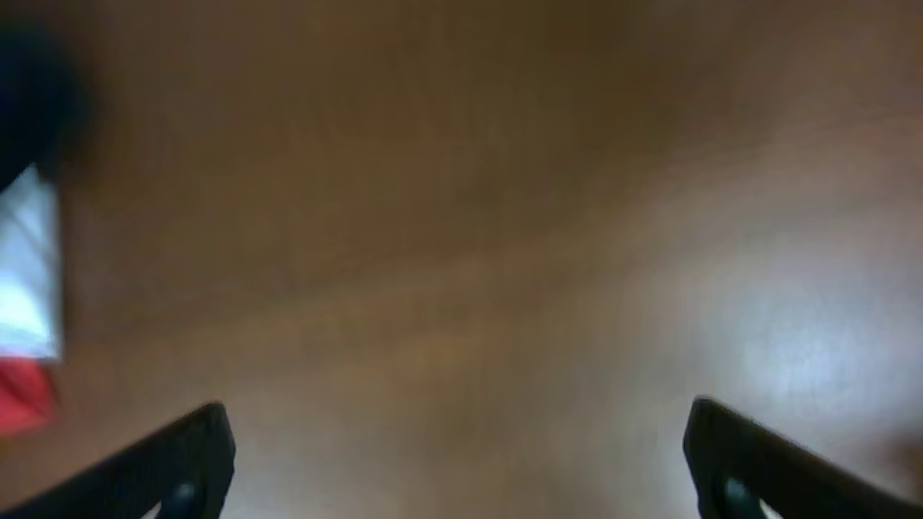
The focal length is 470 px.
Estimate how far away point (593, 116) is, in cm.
34.8
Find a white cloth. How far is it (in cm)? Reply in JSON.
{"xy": [31, 244], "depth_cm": 29.9}
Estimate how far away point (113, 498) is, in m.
0.063
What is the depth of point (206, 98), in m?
0.329
